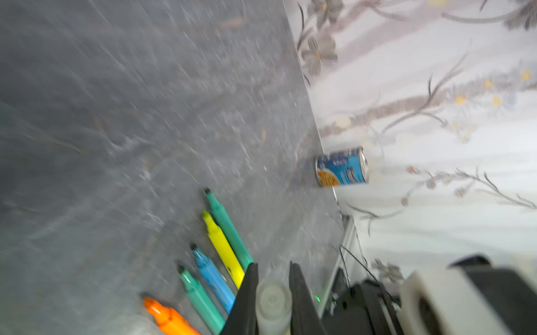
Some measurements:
- Quick one: is the soup can under 2 in wide? Write 1 for yes and 0 for no.
- 0
- Which lies at the greater depth: the orange-tinted cap at pixel 155,308 or the soup can?
- the soup can
